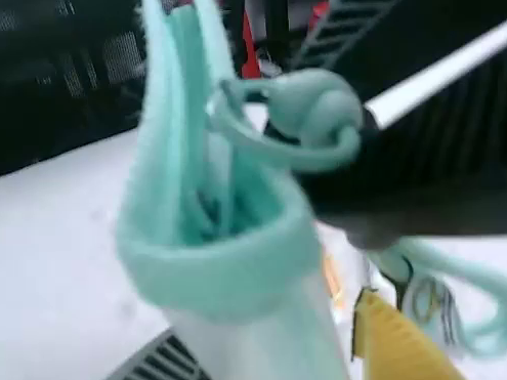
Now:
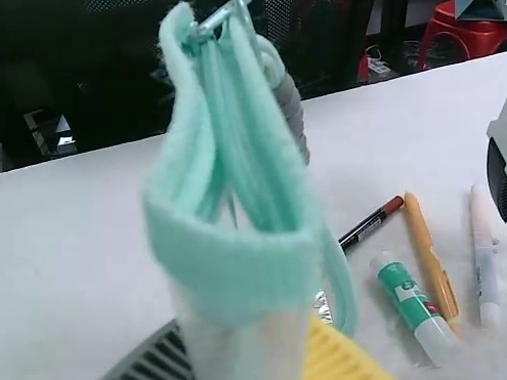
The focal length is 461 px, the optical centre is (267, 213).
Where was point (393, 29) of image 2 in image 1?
[277, 30]
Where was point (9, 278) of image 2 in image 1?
out of view
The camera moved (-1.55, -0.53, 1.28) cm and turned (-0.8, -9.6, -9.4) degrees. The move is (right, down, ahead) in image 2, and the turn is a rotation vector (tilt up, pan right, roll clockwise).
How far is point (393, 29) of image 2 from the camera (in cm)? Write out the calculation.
Match in image 1: (277, 30)
Lens distortion: small
Corrected for the turn = (277, 30) rotated by (0.8, 9.6, 9.4) degrees = (387, 29)
Parallax in x = 387 − 393 = -6 px, too small to triangulate
Depth ≈ 207.9 cm
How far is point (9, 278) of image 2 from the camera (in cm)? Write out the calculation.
Match in image 1: out of view, so can't triangulate
Depth ≈ 33.9 cm
